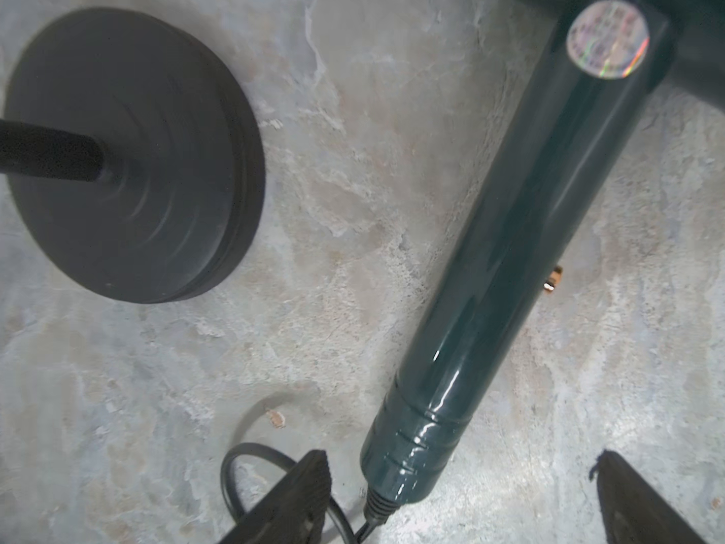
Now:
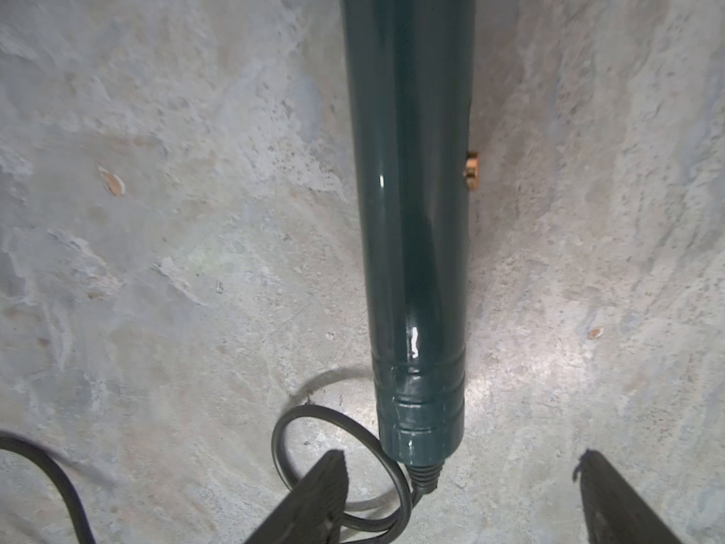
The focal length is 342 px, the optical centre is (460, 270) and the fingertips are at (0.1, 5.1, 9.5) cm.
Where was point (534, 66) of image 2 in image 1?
[620, 292]
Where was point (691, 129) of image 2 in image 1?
out of view
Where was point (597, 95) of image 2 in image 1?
[679, 306]
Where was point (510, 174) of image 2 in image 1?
[612, 375]
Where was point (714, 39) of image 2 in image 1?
out of view
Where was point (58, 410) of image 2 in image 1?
out of view
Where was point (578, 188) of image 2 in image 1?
[675, 379]
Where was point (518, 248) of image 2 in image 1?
[627, 434]
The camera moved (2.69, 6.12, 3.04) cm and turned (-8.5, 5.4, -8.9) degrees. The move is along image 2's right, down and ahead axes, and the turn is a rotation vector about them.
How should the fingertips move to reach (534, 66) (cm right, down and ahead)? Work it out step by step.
Same point in image 1: (620, 292)
Lens distortion: small
Corrected for the turn = (620, 292) rotated by (8.5, -5.4, 8.9) degrees = (581, 263)
Shift in y = 263 − 66 = 197 px
Pixels from centre = 263 − 270 = -7 px
Depth = (focal length × move down − pixels from centre × move ahead) ÷ shift = (342 × 6.12 − (-7) × 3.04) ÷ 197 = (2093.04 − (-21.28)) ÷ 197 = 2114.32 ÷ 197 = 10.7 cm
Right of the camera ≈ 2.3 cm
Down from the camera ≈ -6.0 cm
From the fingertips = (right, down, depth) − fingertips = (2.3, -6.0, 10.7) − (0.1, 5.1, 9.5) = (2.2, -11.1, 1.2) cm
If I closed now, would that point be between the fingertips? no
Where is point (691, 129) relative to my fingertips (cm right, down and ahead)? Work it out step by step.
Same point in image 1: out of view, so can't triangulate
Estimated depth ≈ 11.8 cm
Right of the camera ≈ 8.0 cm
Down from the camera ≈ -4.6 cm
From the fingertips = (right, down, depth) − fingertips = (8.0, -4.6, 11.8) − (0.1, 5.1, 9.5) = (7.9, -9.7, 2.3) cm
If I closed now, would that point be between the fingertips? no
